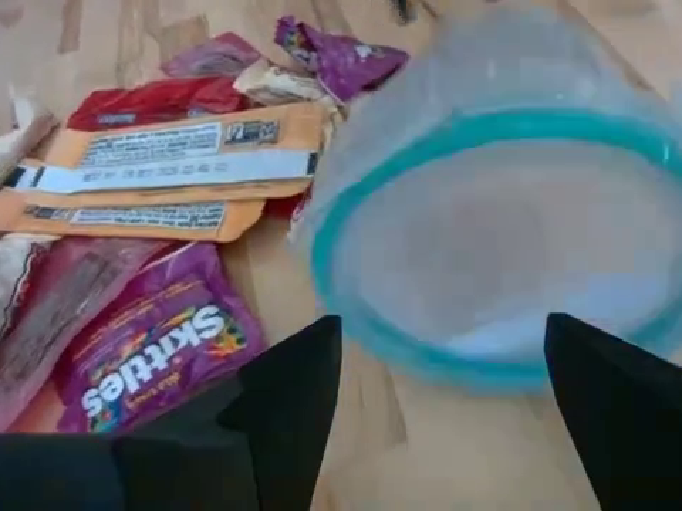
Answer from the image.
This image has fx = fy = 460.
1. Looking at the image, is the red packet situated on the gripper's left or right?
Left
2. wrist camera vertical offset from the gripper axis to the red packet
4.6 cm up
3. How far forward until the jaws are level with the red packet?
17.4 cm
